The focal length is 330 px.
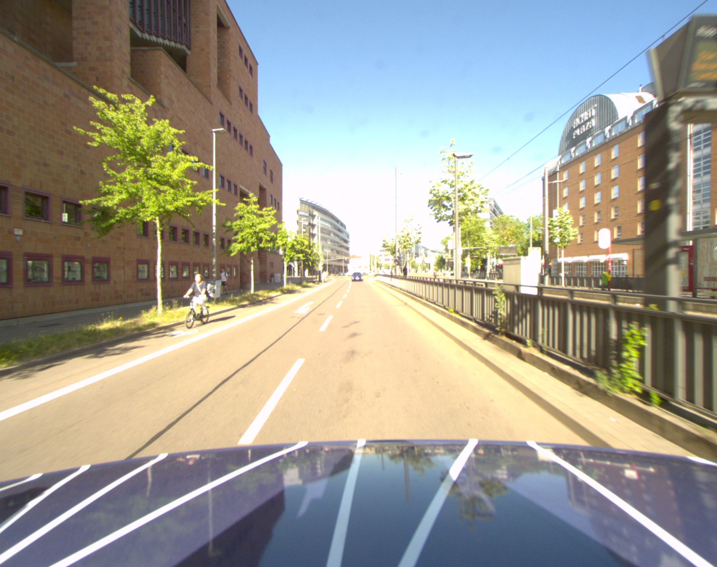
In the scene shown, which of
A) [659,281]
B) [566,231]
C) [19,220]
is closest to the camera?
[659,281]

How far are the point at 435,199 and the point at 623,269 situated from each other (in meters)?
46.4

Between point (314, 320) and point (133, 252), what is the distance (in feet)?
29.6

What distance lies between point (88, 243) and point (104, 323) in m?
3.37

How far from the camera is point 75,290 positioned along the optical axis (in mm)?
11682

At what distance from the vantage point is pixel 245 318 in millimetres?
13196

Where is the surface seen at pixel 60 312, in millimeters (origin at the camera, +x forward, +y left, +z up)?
(11120, 9876, -935)

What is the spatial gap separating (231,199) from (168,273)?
9678 mm

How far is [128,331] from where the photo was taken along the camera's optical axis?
32.2 ft

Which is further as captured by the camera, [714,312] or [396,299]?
[396,299]

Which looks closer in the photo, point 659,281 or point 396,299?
point 659,281

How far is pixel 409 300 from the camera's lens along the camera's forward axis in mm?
16583

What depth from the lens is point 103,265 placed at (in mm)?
12872

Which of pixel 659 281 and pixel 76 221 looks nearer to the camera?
pixel 659 281

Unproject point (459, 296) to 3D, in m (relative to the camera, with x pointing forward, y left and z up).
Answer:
(8.66, -2.67, -0.34)

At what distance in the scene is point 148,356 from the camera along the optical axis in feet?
24.1

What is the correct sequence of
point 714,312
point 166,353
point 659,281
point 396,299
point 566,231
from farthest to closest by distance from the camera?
point 566,231 > point 396,299 > point 714,312 > point 166,353 > point 659,281

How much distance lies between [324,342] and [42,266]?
32.3 feet

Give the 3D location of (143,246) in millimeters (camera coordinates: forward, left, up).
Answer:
(15118, 9777, 1672)

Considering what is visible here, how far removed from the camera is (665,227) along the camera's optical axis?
284cm

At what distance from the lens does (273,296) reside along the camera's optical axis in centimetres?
2315

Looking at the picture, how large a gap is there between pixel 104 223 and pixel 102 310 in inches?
148

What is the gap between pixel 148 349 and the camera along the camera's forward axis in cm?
803
